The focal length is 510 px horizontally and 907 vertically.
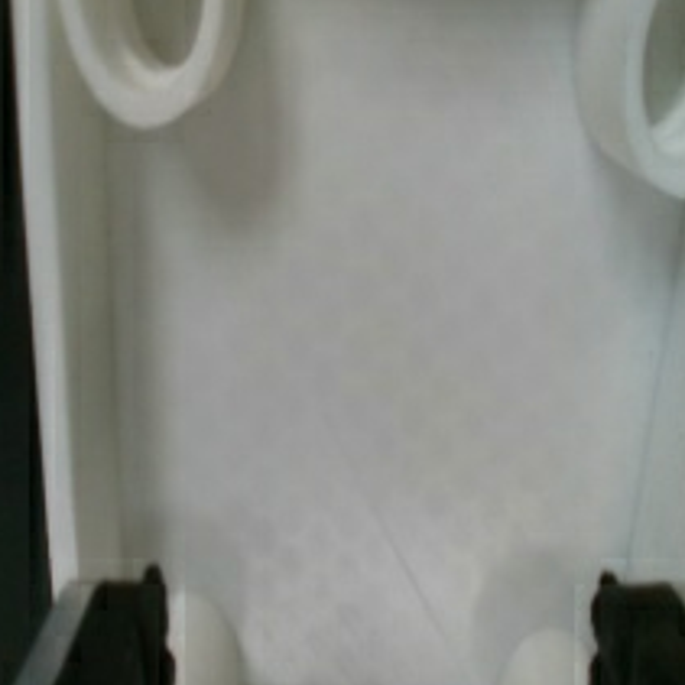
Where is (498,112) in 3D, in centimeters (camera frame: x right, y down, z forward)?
(3.9, -3.3, 12.9)

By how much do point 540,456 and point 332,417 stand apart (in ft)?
0.196

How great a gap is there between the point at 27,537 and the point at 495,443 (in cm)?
13.8

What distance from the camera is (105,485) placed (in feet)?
0.439

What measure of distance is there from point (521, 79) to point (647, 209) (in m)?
0.040

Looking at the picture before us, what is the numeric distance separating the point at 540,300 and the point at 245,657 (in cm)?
10.4

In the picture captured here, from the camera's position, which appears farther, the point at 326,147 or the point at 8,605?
the point at 8,605

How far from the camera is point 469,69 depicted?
0.418 ft

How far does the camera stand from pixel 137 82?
112 millimetres

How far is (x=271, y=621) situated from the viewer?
0.503ft

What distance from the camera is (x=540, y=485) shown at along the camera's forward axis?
0.484 feet

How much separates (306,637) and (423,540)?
0.128 ft

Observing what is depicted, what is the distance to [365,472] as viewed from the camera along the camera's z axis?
145 mm

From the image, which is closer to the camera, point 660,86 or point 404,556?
point 660,86

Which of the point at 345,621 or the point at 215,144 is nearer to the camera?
the point at 215,144

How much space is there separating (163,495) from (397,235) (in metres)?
0.077

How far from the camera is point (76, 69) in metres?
0.114

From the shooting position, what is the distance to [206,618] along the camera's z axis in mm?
148

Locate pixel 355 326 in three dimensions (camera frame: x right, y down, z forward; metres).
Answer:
(0.004, -0.002, 0.138)

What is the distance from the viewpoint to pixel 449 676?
15.7 centimetres

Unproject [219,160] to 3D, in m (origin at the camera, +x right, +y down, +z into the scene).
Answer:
(-0.031, -0.026, 0.130)
